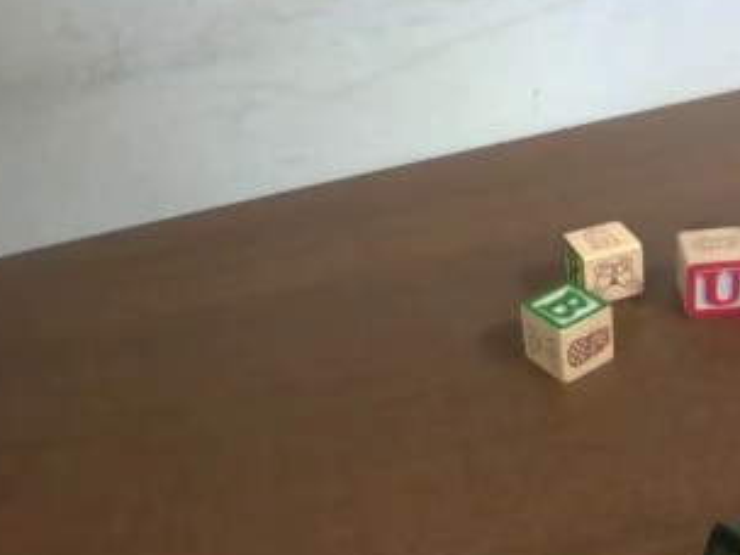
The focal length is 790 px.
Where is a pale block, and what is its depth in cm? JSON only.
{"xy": [602, 251], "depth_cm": 39.6}
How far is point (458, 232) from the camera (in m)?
0.512
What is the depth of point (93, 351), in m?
0.493
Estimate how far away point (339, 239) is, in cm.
54.0
